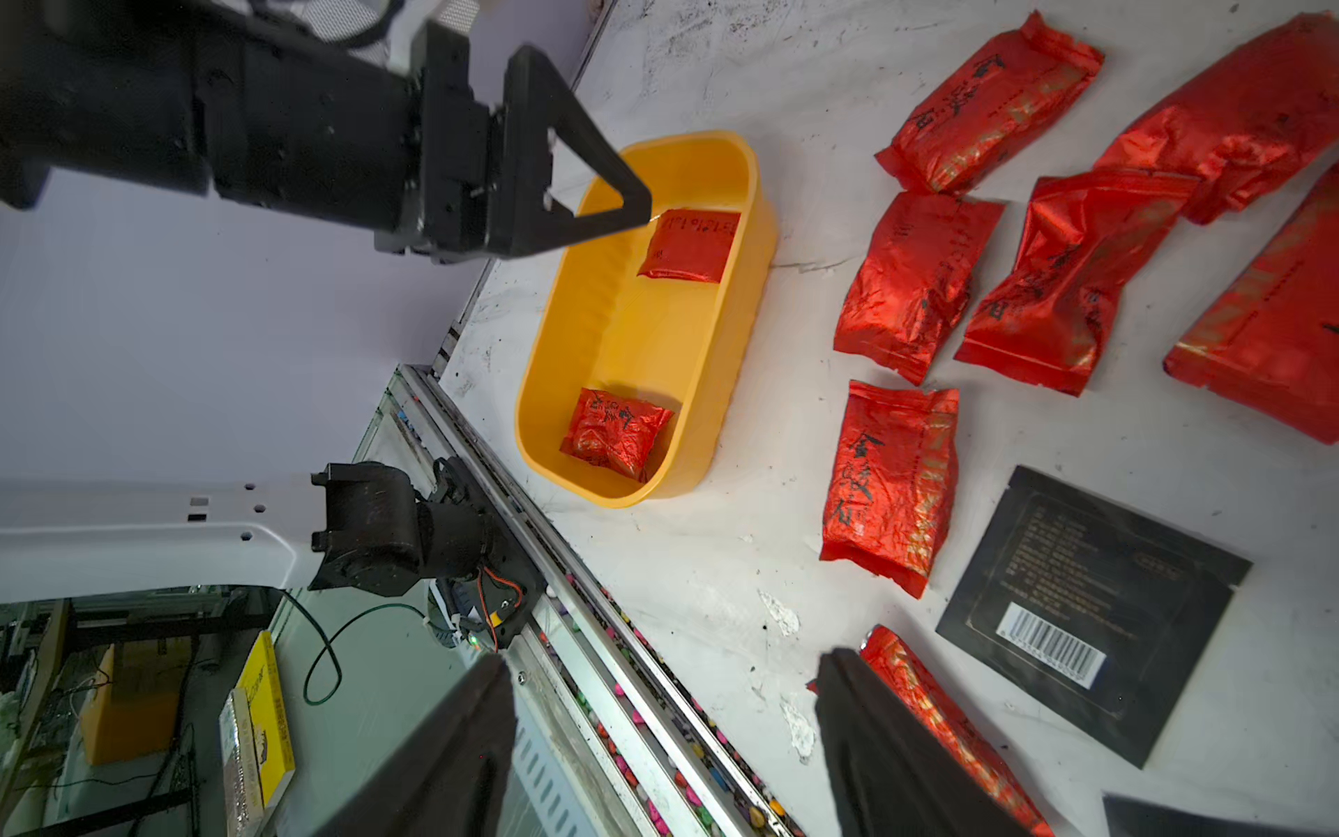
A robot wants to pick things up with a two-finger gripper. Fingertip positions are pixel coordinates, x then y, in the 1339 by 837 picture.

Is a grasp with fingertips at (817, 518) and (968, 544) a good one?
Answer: Yes

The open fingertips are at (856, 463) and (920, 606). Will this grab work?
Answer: No

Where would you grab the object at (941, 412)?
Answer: [[822, 469], [981, 505]]

